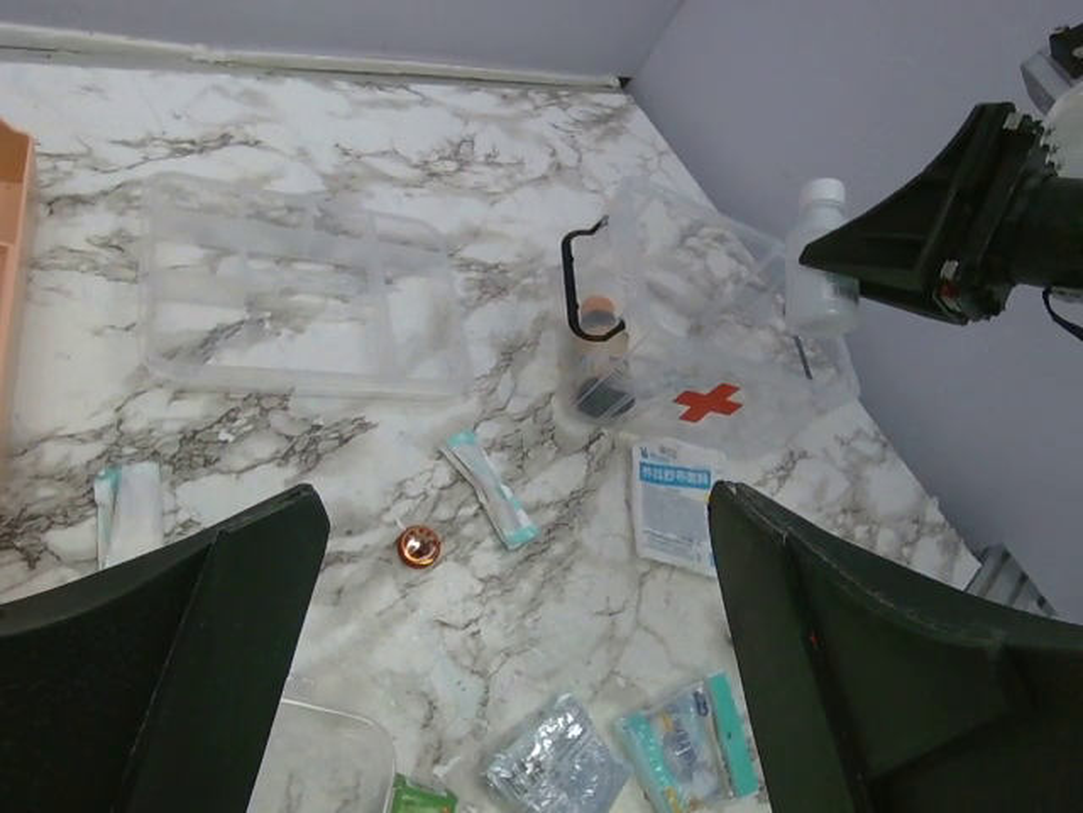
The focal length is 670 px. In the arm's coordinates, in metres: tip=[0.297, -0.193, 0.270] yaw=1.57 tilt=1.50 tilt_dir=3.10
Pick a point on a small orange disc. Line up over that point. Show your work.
Small orange disc: at (418, 542)
Where the gripper would land: (291, 713)
Offset right in the image ≈ 0.054 m
Offset up in the image ≈ 0.101 m
Image right, in the arm's axes = (cos(yaw), sin(yaw)) = (cos(1.57), sin(1.57)) = (0.001, 1.000)
Image up, in the arm's axes = (-sin(yaw), cos(yaw)) = (-1.000, 0.001)
Move = offset right × image right + offset up × image up = 0.054 × (0.001, 1.000) + 0.101 × (-1.000, 0.001) = (-0.101, 0.054) m
New position = tip + move = (0.297, -0.193) + (-0.101, 0.054) = (0.196, -0.139) m
Length of the move = √((-0.101)² + 0.054²) = 0.115 m
Lined up already (within 0.02 m)? 0.115 ≥ 0.02, so no
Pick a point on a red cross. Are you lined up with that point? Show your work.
Red cross: at (701, 405)
Where the gripper would land: (291, 713)
Offset right in the image ≈ 0.246 m
Offset up in the image ≈ 0.230 m
Image right, in the arm's axes = (cos(yaw), sin(yaw)) = (cos(1.57), sin(1.57)) = (0.001, 1.000)
Image up, in the arm's axes = (-sin(yaw), cos(yaw)) = (-1.000, 0.001)
Move = offset right × image right + offset up × image up = 0.246 × (0.001, 1.000) + 0.230 × (-1.000, 0.001) = (-0.230, 0.246) m
New position = tip + move = (0.297, -0.193) + (-0.230, 0.246) = (0.067, 0.053) m
Length of the move = √((-0.230)² + 0.246²) = 0.337 m
Lined up (within 0.02 m)? 0.337 ≥ 0.02, so no
